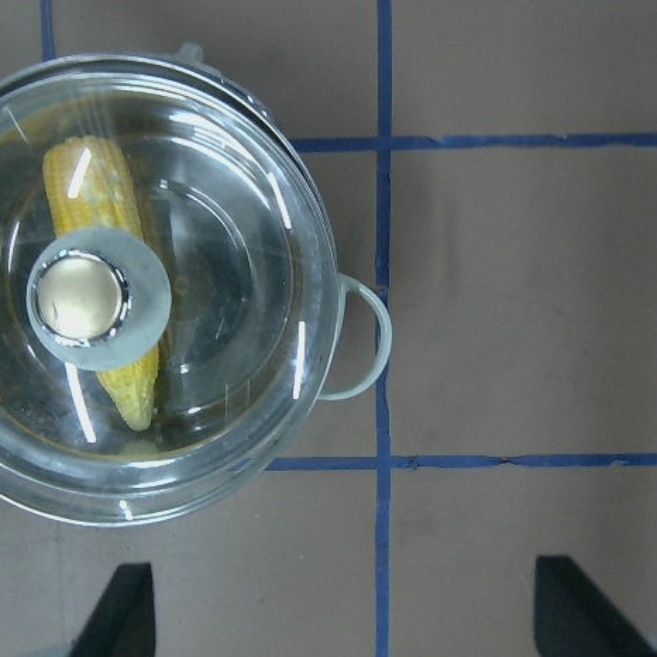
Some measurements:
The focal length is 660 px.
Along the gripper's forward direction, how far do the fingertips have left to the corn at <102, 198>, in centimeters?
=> About 24.3 centimeters
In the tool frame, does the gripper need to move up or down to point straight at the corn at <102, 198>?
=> Up
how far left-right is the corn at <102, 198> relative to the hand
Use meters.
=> Left 0.125 meters
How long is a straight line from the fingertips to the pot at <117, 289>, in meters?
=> About 0.174 meters
